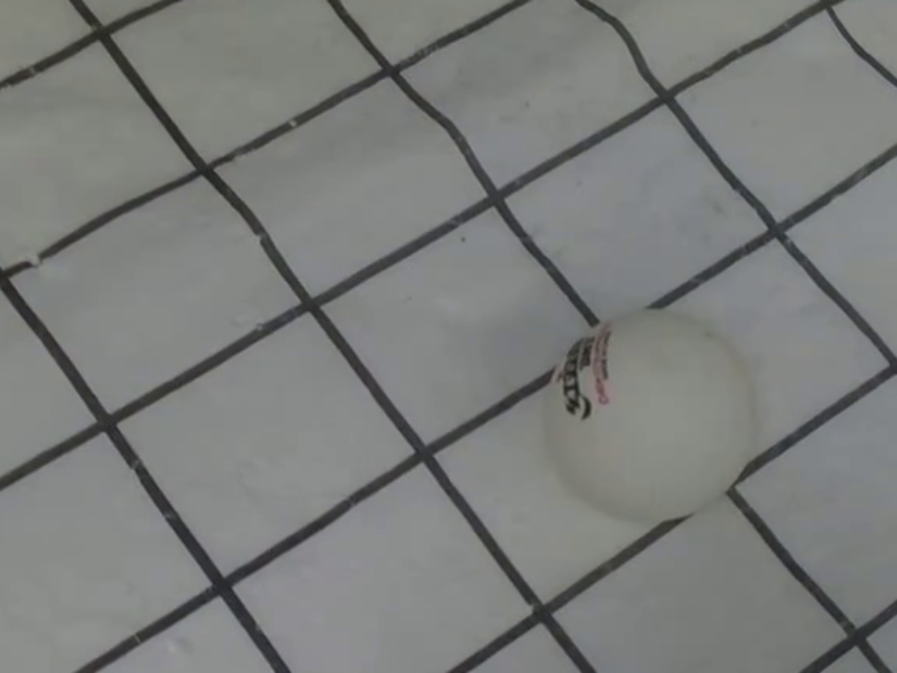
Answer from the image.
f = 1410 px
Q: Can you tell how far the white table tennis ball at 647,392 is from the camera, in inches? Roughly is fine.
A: 10 inches
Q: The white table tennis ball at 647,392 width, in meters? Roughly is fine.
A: 0.04 meters
